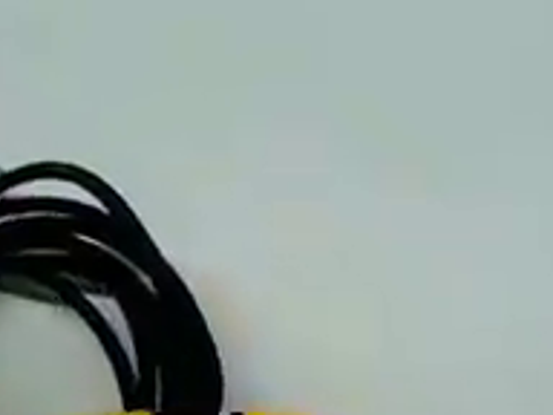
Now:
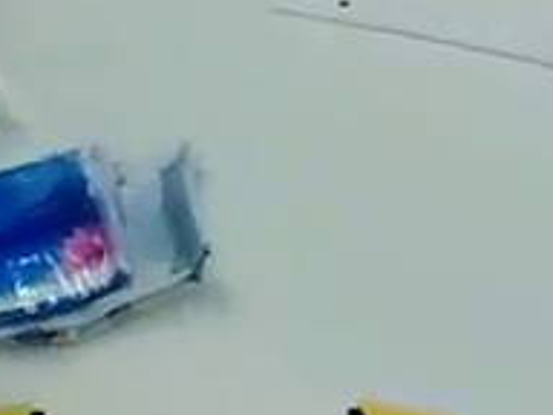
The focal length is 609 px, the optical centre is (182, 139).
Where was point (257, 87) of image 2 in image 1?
out of view
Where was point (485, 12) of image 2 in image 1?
out of view
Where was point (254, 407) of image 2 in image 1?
out of view
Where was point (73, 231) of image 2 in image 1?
out of view
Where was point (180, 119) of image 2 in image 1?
out of view
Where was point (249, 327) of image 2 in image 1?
out of view
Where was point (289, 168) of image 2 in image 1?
out of view
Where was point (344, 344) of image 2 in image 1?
out of view
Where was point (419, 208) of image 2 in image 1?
out of view
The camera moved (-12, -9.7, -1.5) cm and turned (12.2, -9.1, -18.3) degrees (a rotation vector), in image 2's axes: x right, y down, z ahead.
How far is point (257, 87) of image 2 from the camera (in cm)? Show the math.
In image 1: out of view, so can't triangulate
Depth ≈ 43.1 cm
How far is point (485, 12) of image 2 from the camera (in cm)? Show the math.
In image 1: out of view, so can't triangulate
Depth ≈ 45.4 cm
